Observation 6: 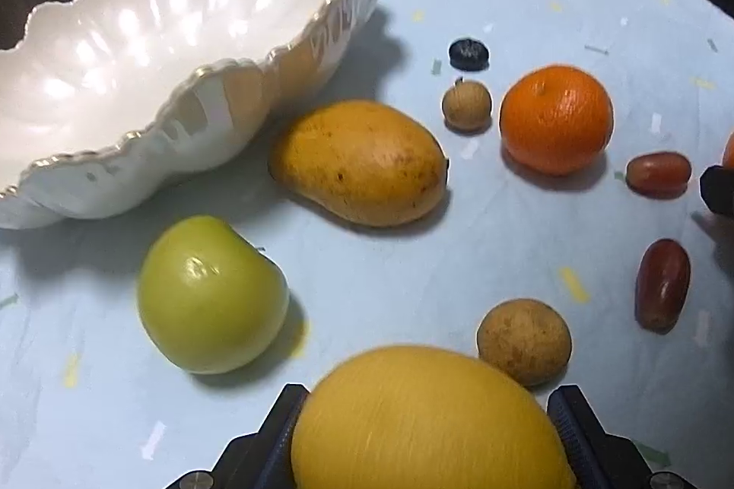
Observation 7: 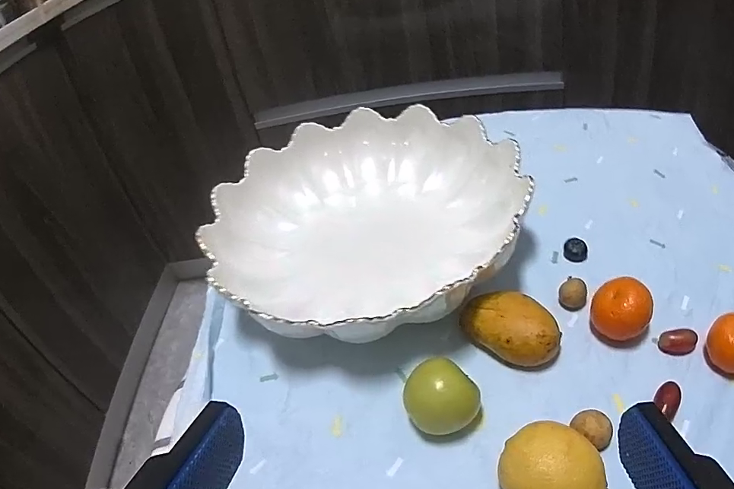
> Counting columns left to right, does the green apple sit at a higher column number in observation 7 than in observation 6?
yes
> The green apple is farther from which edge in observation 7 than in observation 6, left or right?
left
